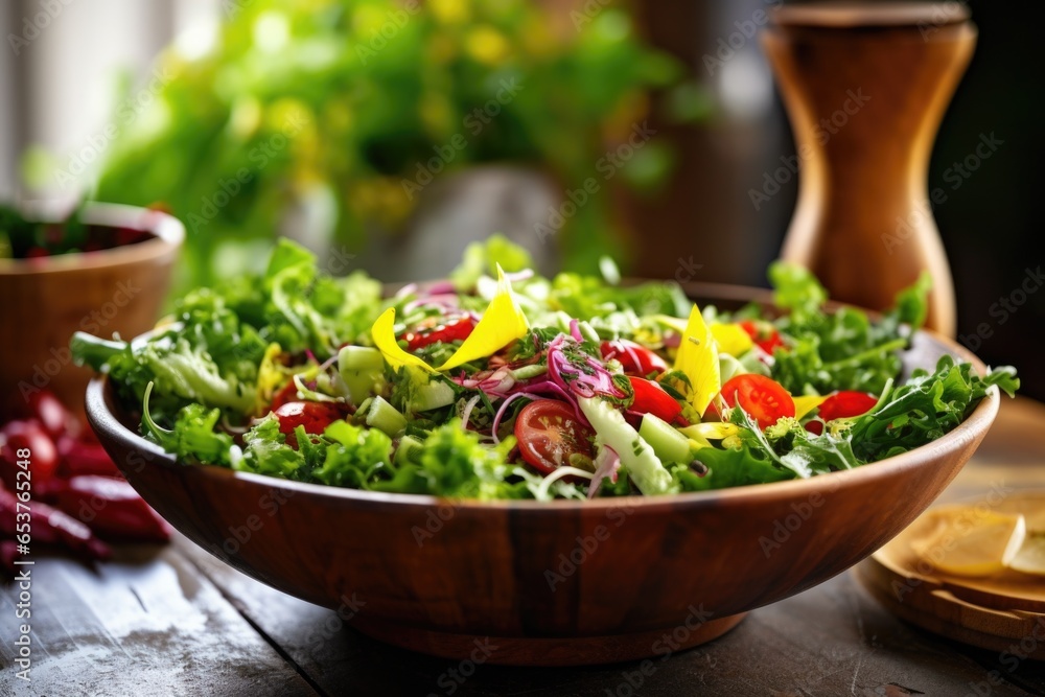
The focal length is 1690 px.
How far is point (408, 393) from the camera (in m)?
0.563
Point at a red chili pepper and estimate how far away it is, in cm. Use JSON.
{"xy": [112, 510], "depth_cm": 65.5}
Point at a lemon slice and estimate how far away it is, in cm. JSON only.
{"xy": [970, 540], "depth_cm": 61.2}
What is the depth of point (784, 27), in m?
0.775
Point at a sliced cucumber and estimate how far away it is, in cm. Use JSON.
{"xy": [627, 446], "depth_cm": 52.1}
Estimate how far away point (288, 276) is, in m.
0.684
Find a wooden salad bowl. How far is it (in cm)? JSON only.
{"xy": [544, 546], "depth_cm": 47.3}
